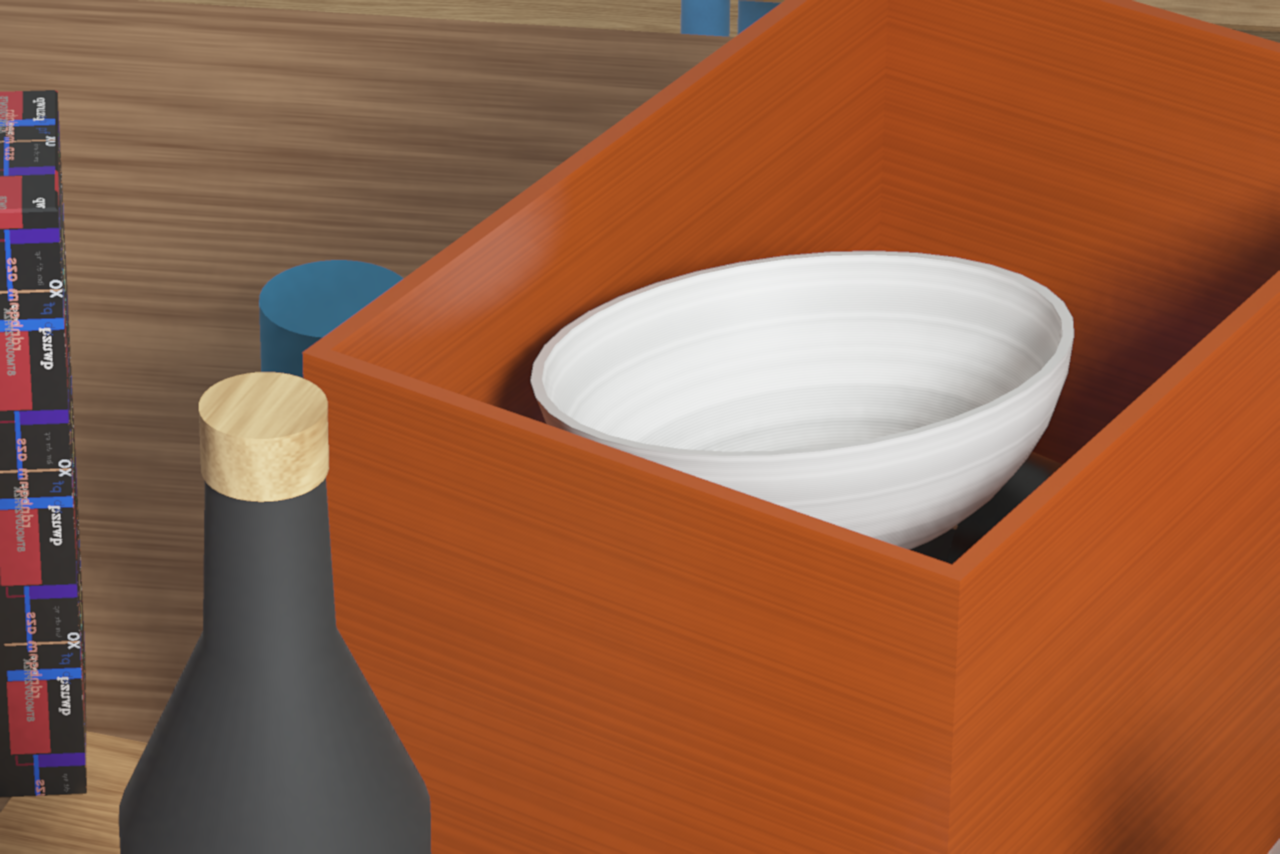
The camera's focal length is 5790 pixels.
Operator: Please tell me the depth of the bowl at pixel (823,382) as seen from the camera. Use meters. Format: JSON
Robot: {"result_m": 1.64}
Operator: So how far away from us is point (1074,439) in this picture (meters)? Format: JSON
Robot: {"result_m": 1.78}
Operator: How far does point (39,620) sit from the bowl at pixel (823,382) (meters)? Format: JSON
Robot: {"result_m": 0.25}
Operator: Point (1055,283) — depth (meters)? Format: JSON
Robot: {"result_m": 1.76}
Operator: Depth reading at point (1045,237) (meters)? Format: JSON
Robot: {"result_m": 1.75}
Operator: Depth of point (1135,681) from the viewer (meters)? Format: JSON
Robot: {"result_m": 1.55}
